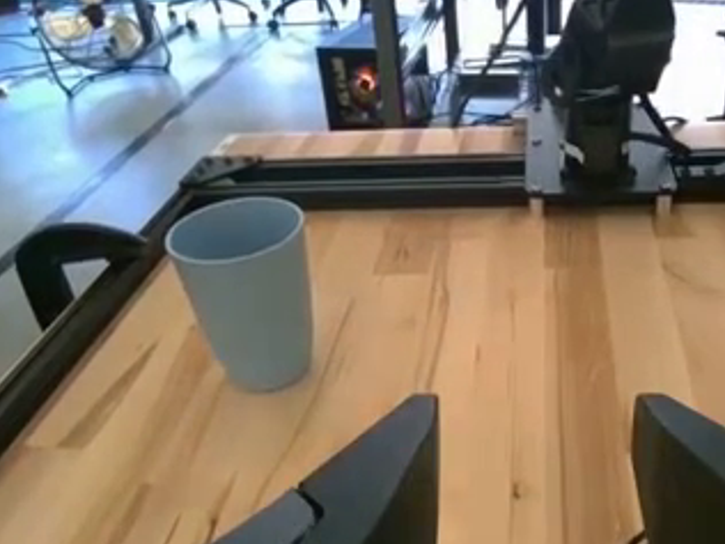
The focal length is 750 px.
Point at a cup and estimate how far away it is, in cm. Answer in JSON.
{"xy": [242, 290], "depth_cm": 42.1}
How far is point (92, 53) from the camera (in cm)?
411.2
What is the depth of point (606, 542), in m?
0.365
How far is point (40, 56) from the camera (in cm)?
420.1
